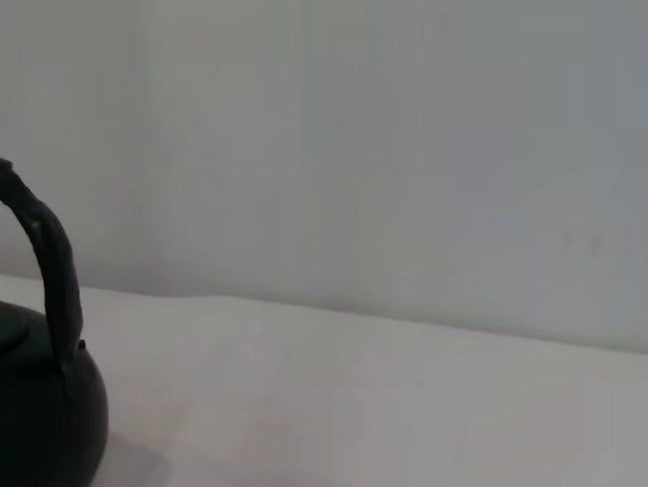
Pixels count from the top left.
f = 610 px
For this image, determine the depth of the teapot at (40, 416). About 23.3 centimetres.
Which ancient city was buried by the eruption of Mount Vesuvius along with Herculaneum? Pompeii, in AD 79
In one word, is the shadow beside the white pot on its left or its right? Right, though the pot is black, not white.
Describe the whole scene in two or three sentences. A dark, rounded pot with an arched handle stands at the left edge, partly cut off by the frame. It rests on a pale, mostly bare surface in front of a plain grey backdrop. The rest of the view is empty, and the image looks soft and slightly blurry.
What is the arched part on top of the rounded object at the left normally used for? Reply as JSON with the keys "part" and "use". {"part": "handle", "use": "lifting and carrying the pot"}
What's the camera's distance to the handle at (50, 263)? It's about 23.1 centimetres away.
